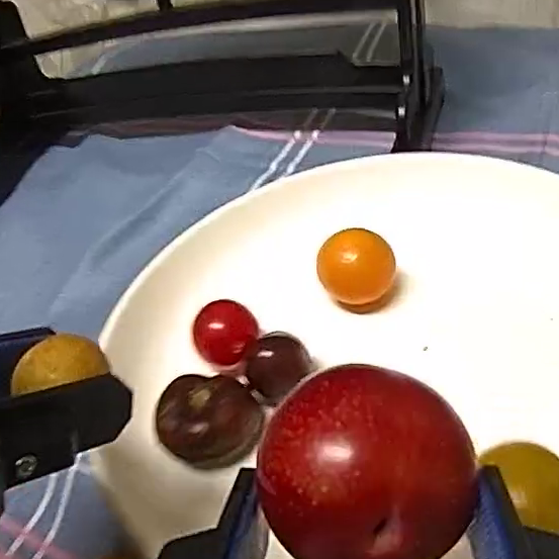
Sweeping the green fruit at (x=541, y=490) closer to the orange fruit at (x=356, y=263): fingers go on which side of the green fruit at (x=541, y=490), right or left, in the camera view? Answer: right
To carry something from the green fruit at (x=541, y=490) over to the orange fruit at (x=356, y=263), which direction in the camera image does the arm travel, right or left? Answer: left
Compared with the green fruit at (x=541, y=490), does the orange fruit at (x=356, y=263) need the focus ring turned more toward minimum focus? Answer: no
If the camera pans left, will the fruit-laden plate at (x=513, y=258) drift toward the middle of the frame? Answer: no
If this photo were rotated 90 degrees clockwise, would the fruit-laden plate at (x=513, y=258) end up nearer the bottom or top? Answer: bottom
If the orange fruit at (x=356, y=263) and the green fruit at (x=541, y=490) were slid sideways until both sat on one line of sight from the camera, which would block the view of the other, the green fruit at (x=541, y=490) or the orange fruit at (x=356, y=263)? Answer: the green fruit
